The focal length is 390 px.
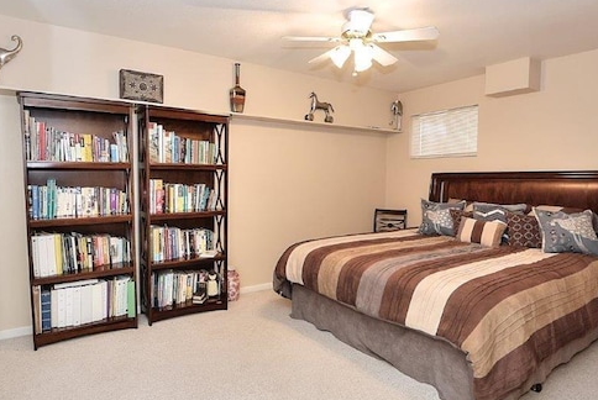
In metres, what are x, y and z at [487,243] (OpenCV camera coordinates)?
(1.63, 0.38, 3.48)

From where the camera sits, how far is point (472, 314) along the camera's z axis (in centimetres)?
209

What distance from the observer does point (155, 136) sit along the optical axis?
324cm

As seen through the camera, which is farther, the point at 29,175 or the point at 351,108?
the point at 351,108

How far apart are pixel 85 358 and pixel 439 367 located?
7.55ft

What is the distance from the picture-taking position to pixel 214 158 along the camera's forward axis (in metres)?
3.63

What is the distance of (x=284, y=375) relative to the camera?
248 cm

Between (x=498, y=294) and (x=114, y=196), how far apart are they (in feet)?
9.22

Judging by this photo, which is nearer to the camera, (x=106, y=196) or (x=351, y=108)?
(x=106, y=196)

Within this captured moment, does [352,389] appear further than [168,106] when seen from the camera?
No

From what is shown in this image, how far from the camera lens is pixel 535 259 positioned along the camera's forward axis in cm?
291

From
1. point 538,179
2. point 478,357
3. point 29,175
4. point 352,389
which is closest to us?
point 478,357

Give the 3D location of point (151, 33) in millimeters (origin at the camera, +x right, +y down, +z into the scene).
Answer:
(-1210, -1358, 3145)

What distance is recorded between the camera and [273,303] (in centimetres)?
386

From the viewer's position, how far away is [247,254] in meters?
4.16

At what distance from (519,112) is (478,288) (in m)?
2.58

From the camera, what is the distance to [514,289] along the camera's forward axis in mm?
2277

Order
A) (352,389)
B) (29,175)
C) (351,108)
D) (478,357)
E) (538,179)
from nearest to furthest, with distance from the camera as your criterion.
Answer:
(478,357) < (352,389) < (29,175) < (538,179) < (351,108)

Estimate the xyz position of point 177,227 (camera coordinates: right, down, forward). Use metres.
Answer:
(-1.14, 0.26, 3.61)

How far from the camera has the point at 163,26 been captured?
2984 mm

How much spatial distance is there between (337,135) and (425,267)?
249 centimetres

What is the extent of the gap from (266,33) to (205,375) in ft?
8.39

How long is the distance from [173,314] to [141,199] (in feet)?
3.39
